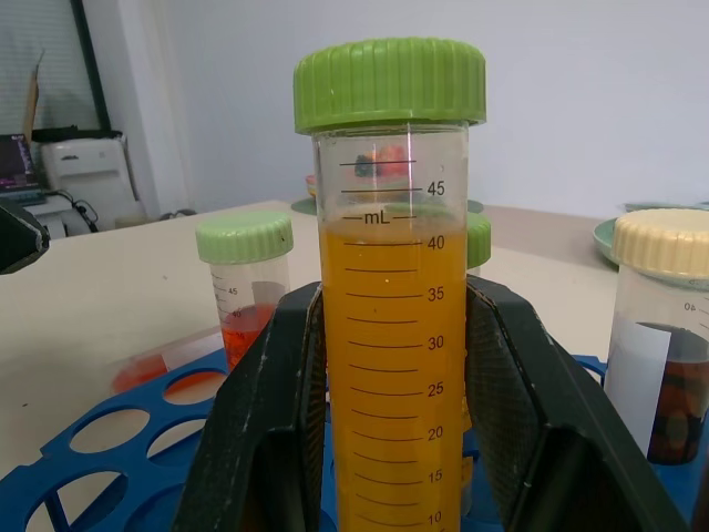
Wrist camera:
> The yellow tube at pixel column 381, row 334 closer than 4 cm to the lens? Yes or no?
no
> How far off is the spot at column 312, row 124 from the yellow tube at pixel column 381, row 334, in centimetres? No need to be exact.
Around 4 cm, point to point.
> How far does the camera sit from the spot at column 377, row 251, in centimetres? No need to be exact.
Roughly 8 cm from the viewpoint.
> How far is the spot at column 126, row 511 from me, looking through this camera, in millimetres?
Somewhere near 122 mm.
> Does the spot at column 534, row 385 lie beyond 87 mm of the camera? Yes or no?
no
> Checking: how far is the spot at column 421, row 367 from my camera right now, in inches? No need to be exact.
Maybe 3 in.
